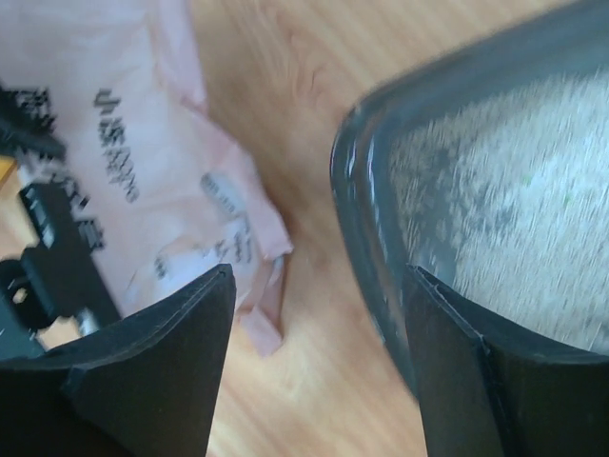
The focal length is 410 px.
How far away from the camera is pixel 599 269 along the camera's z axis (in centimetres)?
30.8

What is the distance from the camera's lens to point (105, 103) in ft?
0.787

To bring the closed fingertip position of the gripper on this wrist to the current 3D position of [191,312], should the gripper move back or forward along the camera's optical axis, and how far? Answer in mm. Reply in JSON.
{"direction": "back", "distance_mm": 45}

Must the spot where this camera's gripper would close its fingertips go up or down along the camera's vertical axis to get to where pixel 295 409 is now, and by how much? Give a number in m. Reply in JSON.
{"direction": "down", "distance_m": 0.145}

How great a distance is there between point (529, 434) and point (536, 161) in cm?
30.6

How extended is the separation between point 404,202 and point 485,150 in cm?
7.6

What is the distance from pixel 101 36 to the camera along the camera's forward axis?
0.752 ft

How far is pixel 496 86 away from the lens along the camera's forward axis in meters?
0.295

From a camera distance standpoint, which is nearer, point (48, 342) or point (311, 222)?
point (311, 222)

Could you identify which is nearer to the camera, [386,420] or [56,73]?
[56,73]

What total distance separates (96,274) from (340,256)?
196 millimetres

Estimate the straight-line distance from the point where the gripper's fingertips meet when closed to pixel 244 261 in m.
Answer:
0.121

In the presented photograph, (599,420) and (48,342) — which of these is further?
(48,342)

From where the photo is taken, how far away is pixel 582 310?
31.2cm

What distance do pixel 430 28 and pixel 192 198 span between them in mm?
237

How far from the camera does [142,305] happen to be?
0.223m

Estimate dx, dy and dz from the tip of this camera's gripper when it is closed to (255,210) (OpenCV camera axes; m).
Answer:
(-0.031, -0.029, 0.125)

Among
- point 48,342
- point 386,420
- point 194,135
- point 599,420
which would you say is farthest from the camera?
point 48,342

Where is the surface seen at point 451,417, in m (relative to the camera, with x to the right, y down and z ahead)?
(0.034, 0.043, 0.092)

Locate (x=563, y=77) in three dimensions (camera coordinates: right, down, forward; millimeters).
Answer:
(201, -117, 307)

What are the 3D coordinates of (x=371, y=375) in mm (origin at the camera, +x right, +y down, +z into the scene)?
(58, 127, 351)

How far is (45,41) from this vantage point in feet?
0.715

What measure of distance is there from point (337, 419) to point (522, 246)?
0.215 meters

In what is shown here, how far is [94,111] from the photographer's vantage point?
0.238 meters

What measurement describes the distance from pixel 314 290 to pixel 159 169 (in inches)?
6.59

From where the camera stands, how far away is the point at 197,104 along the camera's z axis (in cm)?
25.6

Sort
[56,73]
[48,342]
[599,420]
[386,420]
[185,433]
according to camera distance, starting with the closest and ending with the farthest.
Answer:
1. [599,420]
2. [185,433]
3. [56,73]
4. [386,420]
5. [48,342]
